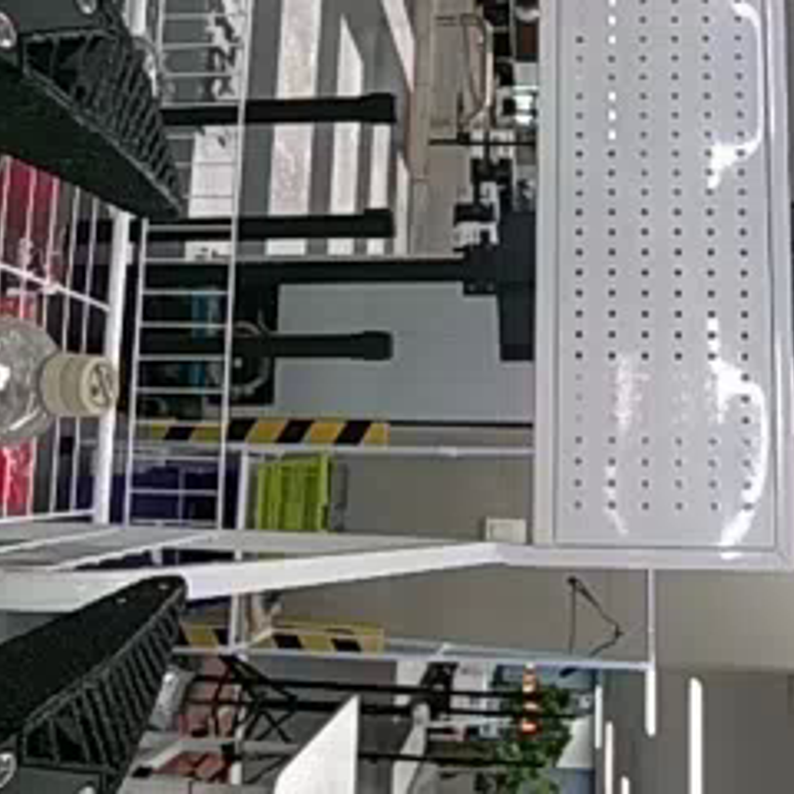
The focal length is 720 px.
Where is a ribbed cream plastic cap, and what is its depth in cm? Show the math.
Location: (77, 385)
Endpoints: (79, 355), (79, 415)
Size in pixels = 415 − 355 = 60 px
Physical size ≈ 2.8 cm
Depth = focal length × physical size / size in pixels = 720 × 2.8 / 60 = 33.6 cm
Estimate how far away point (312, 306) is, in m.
2.343
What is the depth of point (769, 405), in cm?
53.1
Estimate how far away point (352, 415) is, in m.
2.273
